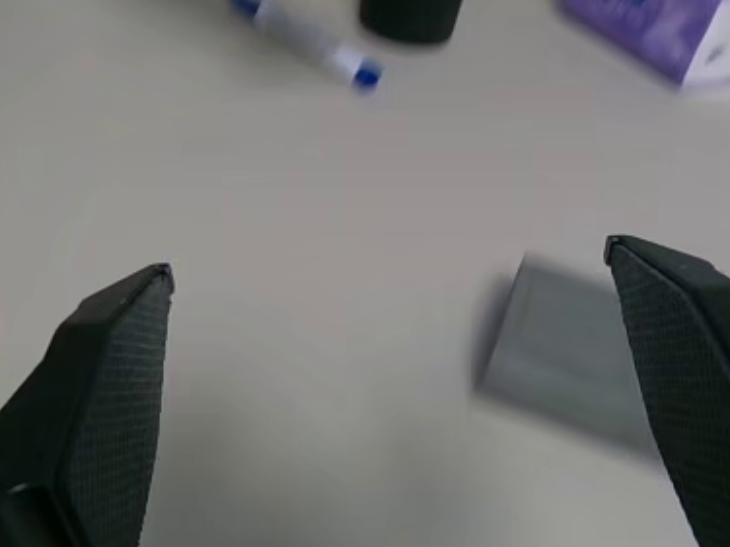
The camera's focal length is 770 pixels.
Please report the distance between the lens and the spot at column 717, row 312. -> 99 mm.
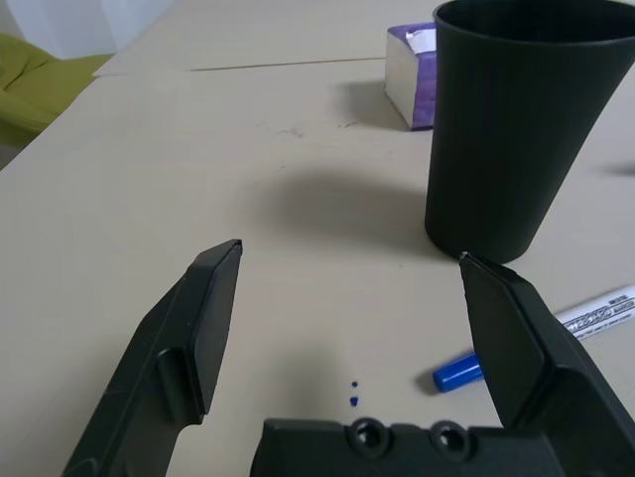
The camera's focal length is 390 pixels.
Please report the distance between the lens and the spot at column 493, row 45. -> 140 mm.
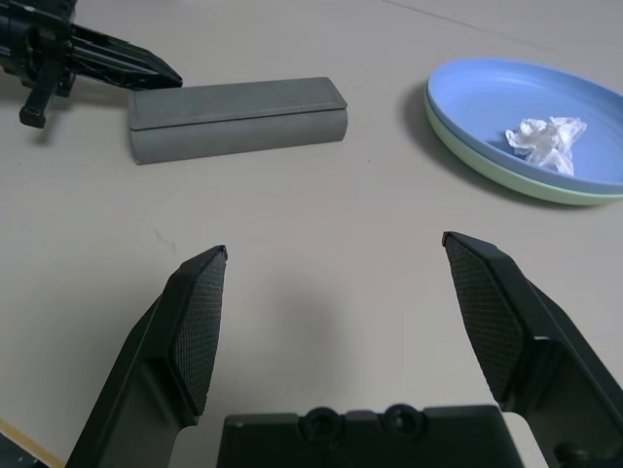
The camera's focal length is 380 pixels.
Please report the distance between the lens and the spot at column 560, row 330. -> 76 mm.
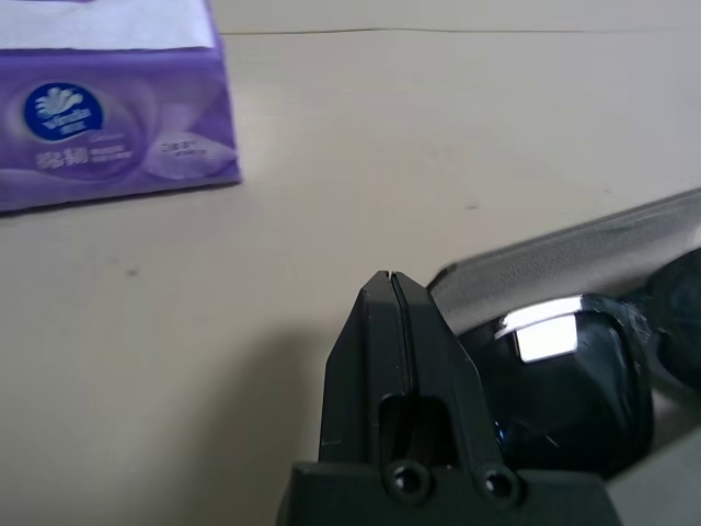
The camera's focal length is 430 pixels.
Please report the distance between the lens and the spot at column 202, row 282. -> 167 mm.
